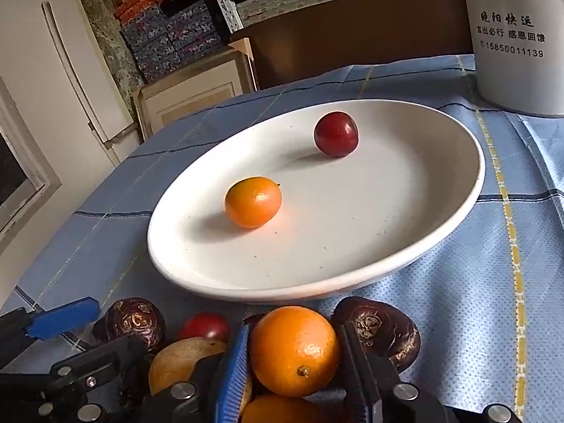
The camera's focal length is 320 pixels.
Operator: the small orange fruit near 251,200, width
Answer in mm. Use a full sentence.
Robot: The estimated width of the small orange fruit near 251,200 is 40 mm.
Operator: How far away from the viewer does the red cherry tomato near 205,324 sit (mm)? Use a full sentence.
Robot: In camera coordinates, the red cherry tomato near 205,324 has a depth of 163 mm.
